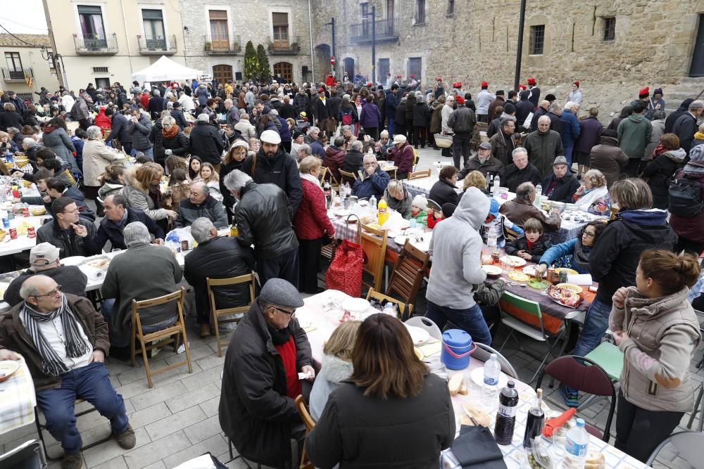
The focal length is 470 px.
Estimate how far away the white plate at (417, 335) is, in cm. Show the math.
Opposite edges: (405, 323), (415, 345)
Physical size ≈ 16.5 cm
Apparent size = √((415 - 405)² + (345 - 323)²) = 24 px
Depth = focal length · physical size / apparent size = 470 · 16.5 / 24 = 323.1 cm
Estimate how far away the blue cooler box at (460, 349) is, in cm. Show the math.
Opposite edges: (458, 329), (458, 370)
Physical size ≈ 25.6 cm
Apparent size = 370 - 329 = 41 px
Depth = focal length · physical size / apparent size = 470 · 25.6 / 41 = 293.5 cm
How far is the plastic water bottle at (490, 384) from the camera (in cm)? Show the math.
Opposite edges: (493, 353), (488, 409)
Physical size ≈ 32.1 cm
Apparent size = √((493 - 488)² + (409 - 353)²) = 56 px
Depth = focal length · physical size / apparent size = 470 · 32.1 / 56 = 269.4 cm
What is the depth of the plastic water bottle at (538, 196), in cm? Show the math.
Opposite edges: (538, 184), (537, 208)
Physical size ≈ 31.5 cm
Apparent size = √((538 - 537)² + (208 - 184)²) = 24 px
Depth = focal length · physical size / apparent size = 470 · 31.5 / 24 = 616.9 cm
